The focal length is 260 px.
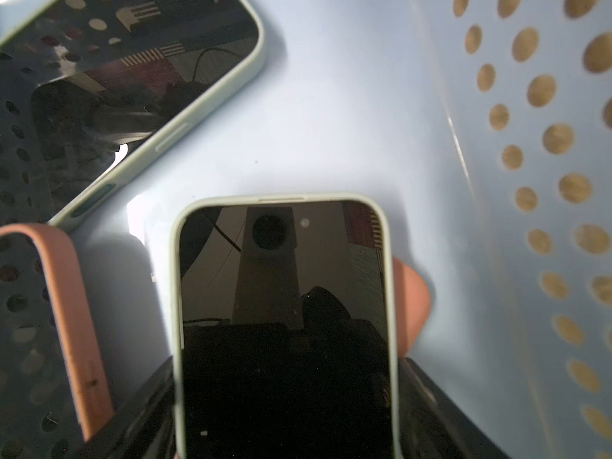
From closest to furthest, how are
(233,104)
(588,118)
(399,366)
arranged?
1. (588,118)
2. (399,366)
3. (233,104)

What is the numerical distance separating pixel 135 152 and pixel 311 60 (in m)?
0.082

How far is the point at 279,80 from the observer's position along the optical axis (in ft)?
0.364

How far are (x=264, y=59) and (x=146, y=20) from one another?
0.159 feet

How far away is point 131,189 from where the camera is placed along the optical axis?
0.104 metres

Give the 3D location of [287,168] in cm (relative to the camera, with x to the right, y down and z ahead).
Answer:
(-0.8, -2.4, 10.9)

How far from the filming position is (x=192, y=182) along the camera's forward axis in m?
0.106

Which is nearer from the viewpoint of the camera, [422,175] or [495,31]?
[495,31]

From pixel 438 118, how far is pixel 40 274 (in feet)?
0.543

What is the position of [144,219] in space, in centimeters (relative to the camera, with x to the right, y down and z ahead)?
(-6.8, -0.4, 10.4)

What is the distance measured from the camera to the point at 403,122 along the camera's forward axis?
114mm

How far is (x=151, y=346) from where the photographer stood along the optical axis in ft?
0.341

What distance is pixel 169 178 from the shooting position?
105 mm

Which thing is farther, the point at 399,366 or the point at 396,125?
the point at 396,125

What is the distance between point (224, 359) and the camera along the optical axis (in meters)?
0.079

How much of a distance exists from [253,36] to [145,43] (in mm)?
43

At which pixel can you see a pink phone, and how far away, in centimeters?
(411, 302), 9.6 centimeters

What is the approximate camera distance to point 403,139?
113 mm
